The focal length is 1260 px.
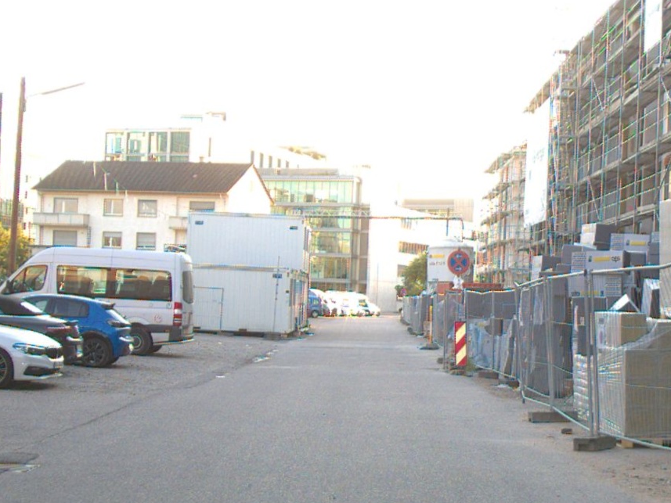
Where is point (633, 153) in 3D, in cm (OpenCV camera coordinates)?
(1189, -372, 4985)

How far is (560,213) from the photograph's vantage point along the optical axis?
57.9 m

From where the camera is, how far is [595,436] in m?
14.2

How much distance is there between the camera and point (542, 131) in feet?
219

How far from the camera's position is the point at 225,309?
56668 mm

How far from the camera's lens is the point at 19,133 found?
127 feet

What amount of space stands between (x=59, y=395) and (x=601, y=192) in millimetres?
38262

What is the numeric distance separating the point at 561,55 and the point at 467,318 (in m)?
23.9

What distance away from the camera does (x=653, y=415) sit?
1462 cm

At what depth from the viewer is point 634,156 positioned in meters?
44.2

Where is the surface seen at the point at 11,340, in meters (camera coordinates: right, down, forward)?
(-5.34, 1.41, 21.29)

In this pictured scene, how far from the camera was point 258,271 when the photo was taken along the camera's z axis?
5676 cm

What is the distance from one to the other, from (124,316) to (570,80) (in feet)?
108

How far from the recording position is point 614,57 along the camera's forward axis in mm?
47713

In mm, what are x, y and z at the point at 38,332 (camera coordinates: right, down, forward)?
(-5112, 1337, 22221)

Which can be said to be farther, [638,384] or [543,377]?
[543,377]

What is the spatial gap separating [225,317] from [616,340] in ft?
139

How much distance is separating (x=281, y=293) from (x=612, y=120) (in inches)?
647

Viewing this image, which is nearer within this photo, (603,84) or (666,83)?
(666,83)

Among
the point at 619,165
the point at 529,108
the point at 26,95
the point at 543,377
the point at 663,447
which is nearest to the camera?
the point at 663,447

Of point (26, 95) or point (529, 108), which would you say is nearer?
point (26, 95)

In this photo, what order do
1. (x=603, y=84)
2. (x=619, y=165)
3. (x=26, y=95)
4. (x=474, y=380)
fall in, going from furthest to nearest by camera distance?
(x=603, y=84) → (x=619, y=165) → (x=26, y=95) → (x=474, y=380)

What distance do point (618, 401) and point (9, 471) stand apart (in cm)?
704
